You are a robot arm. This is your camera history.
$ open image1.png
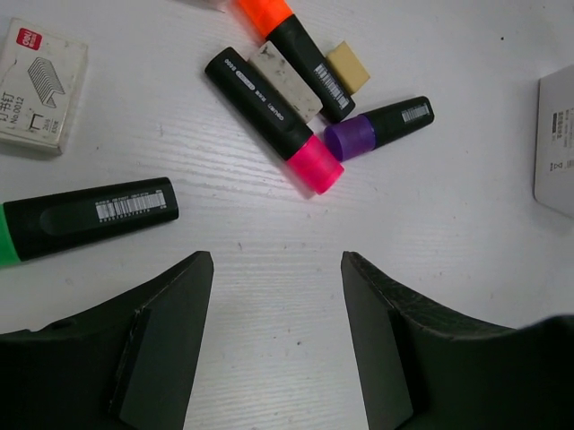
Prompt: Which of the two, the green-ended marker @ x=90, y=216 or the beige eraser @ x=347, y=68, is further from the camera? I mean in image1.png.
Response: The beige eraser

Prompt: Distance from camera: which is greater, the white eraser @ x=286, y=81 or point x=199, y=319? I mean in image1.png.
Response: The white eraser @ x=286, y=81

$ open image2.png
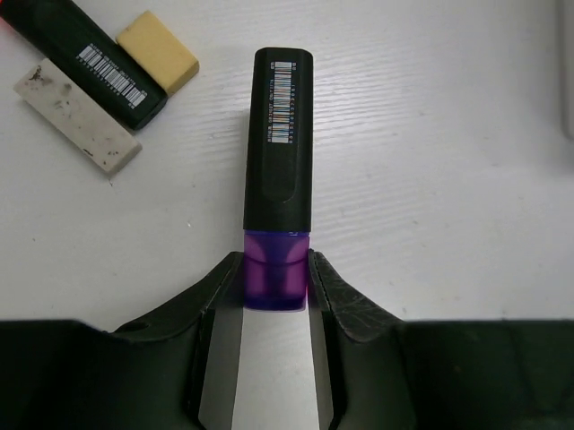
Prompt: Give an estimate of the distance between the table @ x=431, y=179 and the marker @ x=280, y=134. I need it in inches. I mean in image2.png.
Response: 4.4 inches

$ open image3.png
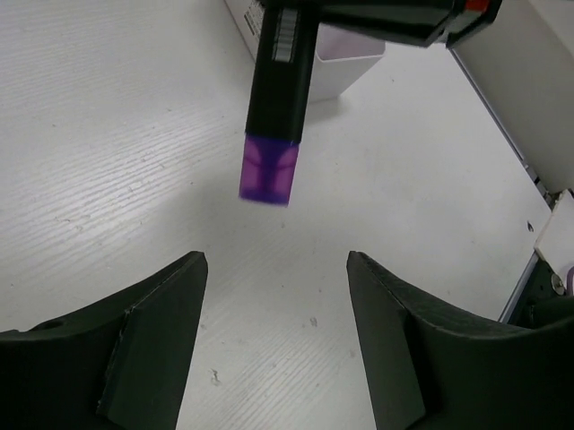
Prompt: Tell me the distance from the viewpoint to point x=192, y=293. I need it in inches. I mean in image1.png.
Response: 4.7 inches

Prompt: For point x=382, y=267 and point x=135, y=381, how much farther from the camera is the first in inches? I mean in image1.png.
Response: 7.2 inches

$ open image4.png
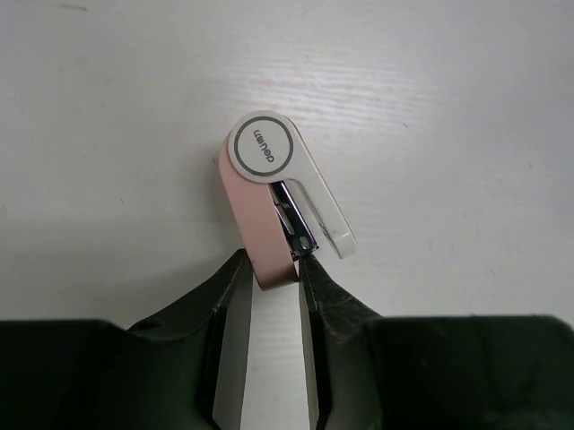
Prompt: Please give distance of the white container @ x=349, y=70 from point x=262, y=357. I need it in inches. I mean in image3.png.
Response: 10.1 inches

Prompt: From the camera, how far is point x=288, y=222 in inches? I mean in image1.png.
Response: 9.0 inches

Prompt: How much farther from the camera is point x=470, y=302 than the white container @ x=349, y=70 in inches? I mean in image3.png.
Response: 3.0 inches

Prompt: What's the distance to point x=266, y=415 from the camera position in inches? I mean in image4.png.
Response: 7.0 inches

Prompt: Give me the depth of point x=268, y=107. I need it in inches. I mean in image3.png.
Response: 6.3 inches

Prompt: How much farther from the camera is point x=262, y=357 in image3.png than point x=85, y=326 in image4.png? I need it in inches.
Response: 8.8 inches

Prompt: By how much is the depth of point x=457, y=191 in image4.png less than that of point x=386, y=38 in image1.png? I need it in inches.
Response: 3.6 inches

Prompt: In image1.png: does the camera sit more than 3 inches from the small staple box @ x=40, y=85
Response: Yep

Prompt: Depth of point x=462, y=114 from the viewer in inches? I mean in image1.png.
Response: 12.4 inches

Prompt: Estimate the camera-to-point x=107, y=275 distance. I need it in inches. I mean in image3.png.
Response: 8.8 inches

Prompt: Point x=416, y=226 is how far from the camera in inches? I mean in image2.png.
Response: 8.0 inches

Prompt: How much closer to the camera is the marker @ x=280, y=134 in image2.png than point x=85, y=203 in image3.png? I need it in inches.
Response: 3.7 inches

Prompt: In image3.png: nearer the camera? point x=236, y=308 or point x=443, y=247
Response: Point x=236, y=308

